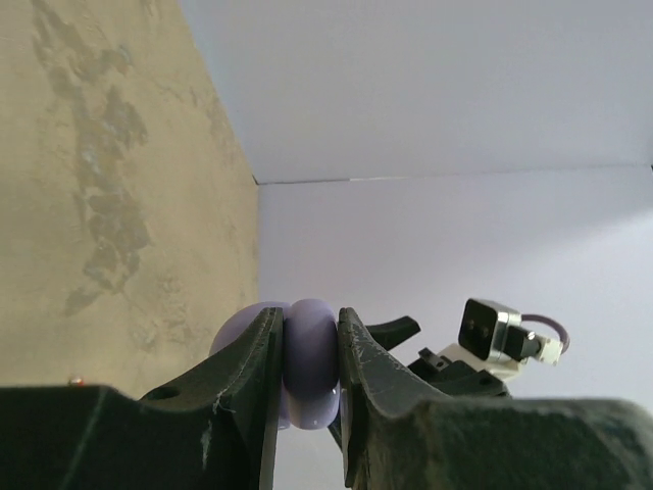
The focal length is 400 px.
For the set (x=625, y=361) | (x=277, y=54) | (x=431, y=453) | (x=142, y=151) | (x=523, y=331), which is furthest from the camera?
(x=625, y=361)

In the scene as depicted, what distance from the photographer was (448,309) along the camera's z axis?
824 millimetres

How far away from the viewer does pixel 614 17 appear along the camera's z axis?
0.505 m

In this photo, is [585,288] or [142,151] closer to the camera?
[142,151]

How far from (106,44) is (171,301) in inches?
8.35

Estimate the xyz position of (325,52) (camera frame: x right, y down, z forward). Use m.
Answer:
(-0.008, -0.264, 0.533)

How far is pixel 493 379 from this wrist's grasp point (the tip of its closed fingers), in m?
0.148

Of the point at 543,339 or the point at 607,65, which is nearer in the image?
the point at 543,339

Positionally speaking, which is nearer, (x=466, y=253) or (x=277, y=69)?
(x=277, y=69)

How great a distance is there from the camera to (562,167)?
0.909 meters

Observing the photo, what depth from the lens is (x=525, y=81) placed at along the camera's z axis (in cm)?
61.3

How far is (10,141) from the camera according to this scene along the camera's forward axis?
0.183 meters

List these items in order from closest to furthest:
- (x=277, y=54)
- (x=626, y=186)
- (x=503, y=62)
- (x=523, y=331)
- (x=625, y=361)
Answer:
(x=523, y=331)
(x=277, y=54)
(x=503, y=62)
(x=625, y=361)
(x=626, y=186)

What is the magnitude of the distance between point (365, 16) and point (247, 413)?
516 mm

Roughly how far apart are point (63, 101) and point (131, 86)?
91 mm

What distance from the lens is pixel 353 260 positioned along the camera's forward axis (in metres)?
0.850

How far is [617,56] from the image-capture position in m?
0.572

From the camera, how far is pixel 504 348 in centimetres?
28.9

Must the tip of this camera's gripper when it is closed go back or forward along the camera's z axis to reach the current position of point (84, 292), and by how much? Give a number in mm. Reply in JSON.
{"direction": "forward", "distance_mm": 85}

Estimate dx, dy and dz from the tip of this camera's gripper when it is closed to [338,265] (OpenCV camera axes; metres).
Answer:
(0.022, 0.012, 0.698)

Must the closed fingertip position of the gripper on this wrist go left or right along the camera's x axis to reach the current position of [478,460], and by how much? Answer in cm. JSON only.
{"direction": "right", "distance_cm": 1.9}

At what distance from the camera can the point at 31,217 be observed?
0.193m

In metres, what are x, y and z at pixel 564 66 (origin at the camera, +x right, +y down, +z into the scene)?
(0.347, -0.271, 0.585)

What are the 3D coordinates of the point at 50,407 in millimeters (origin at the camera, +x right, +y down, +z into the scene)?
(-23, 13, 32)

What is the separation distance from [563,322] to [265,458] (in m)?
0.888

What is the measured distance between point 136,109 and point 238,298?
0.366 meters

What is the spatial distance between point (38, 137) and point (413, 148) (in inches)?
26.84
